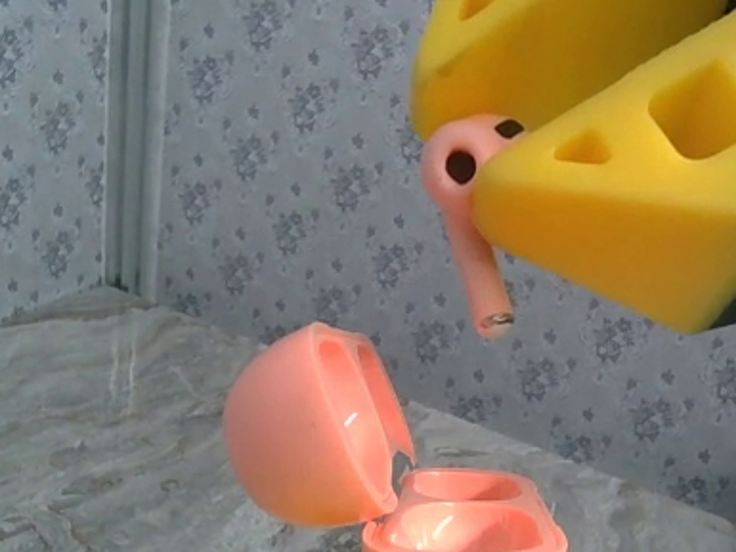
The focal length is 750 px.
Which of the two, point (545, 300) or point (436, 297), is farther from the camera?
point (436, 297)

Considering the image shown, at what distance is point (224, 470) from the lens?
1.860 ft

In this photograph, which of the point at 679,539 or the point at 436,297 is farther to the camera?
the point at 436,297

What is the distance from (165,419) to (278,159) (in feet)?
1.011

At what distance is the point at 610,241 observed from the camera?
0.276ft

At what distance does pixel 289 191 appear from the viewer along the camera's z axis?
805 millimetres

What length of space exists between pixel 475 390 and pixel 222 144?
0.373 metres

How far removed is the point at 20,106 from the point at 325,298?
33.8 centimetres

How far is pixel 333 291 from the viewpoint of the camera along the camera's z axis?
817mm

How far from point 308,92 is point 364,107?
61mm

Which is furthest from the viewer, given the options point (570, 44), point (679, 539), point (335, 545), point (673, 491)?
point (673, 491)

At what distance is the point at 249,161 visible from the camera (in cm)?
81.7

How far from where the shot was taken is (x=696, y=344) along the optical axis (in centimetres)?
66.4

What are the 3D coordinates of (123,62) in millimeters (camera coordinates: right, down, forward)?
(-247, -216, 808)

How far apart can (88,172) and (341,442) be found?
31.88 inches

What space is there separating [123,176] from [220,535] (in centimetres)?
47.7

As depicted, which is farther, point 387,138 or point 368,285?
point 368,285

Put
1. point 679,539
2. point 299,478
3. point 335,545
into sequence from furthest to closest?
point 679,539 → point 335,545 → point 299,478

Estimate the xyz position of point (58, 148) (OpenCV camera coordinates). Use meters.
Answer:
(-0.301, -0.123, 0.773)

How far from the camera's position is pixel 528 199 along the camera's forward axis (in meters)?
0.083

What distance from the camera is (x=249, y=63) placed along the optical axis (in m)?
0.787

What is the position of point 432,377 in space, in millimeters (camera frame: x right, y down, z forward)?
(70, 108, 791)

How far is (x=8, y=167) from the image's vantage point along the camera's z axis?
0.723 meters
